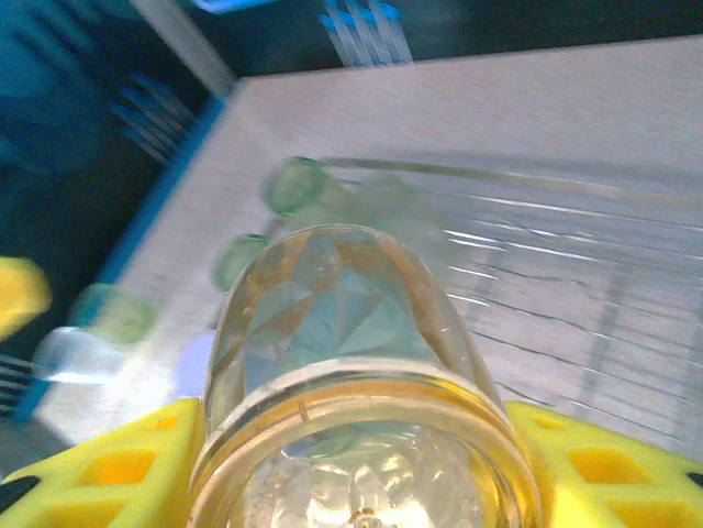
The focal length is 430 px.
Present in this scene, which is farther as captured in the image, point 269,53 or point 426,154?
point 269,53

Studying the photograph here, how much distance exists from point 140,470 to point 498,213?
0.46 m

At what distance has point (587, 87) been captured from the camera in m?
0.50

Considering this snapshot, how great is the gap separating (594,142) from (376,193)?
269mm

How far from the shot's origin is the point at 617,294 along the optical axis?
38.4 cm

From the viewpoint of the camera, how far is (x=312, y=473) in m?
0.07

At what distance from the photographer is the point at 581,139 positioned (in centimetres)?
47.4

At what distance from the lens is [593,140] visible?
1.531 ft

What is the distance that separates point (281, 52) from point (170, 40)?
0.22 meters

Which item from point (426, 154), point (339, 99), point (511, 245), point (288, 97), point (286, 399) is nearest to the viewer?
point (286, 399)

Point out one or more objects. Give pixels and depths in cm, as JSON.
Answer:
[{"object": "rack", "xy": [594, 276], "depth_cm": 39.9}]

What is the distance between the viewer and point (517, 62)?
57.0cm

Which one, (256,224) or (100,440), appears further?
(256,224)

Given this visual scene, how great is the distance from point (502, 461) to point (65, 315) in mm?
857

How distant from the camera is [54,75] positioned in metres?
0.67

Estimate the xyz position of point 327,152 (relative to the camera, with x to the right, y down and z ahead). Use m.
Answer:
(-0.038, -0.175, 0.650)

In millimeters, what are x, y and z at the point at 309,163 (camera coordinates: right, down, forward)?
(-40, -95, 391)

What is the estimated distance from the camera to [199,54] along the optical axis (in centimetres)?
83.4
